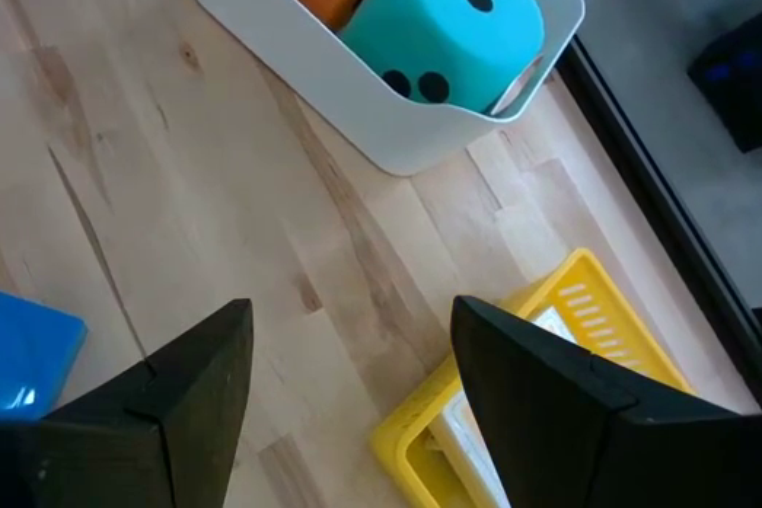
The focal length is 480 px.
> Suppose a toy car drives from the small yellow basket seen at (x=577, y=290) straight to the photo's left side. Does it have to cross the middle of the photo?
yes
> Cropping away the half of the image with the part of the small yellow basket seen at (x=577, y=290), which half would be kept, left or right?
left
